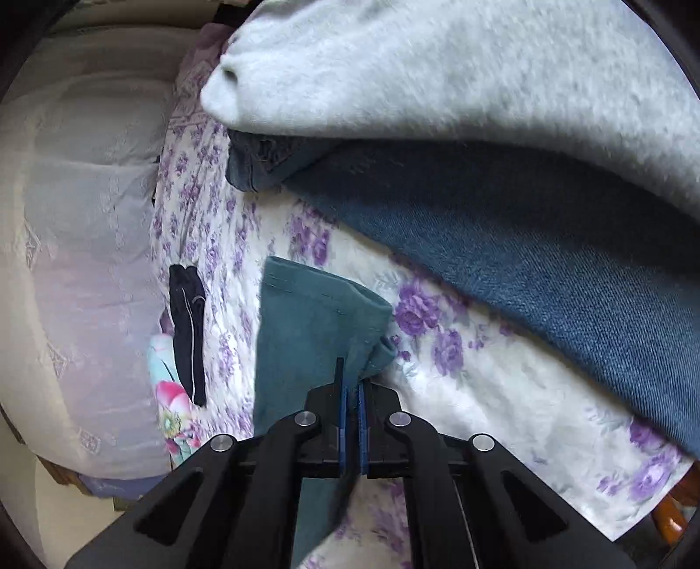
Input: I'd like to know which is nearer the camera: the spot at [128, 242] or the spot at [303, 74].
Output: The spot at [303, 74].
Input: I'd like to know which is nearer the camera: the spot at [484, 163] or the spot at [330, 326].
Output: The spot at [484, 163].
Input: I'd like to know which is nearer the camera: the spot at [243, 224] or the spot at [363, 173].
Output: The spot at [363, 173].
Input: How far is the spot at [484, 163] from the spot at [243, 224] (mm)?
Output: Approx. 263 mm.
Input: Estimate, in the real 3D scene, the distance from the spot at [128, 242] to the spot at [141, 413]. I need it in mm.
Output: Approx. 767 mm.
